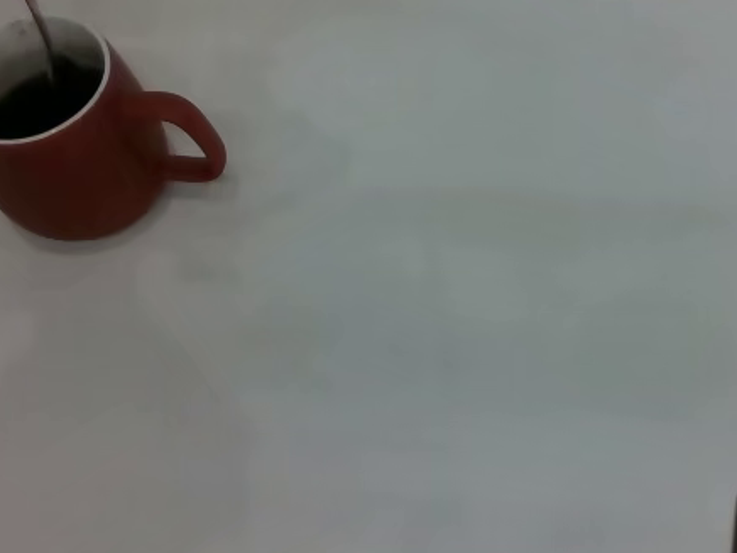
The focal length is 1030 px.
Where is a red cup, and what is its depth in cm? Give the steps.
Pixel: (56, 175)
Edge pixels: (21, 20), (134, 222)
Apparent size = sqrt((134 - 21)**2 + (222 - 20)**2) = 231 px
Physical size ~ 11.8 cm
Depth = focal length * physical size / apparent size = 1030 * 11.8 / 231 = 52.6 cm
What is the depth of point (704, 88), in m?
0.628
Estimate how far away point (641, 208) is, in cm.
58.3
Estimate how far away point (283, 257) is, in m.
0.567
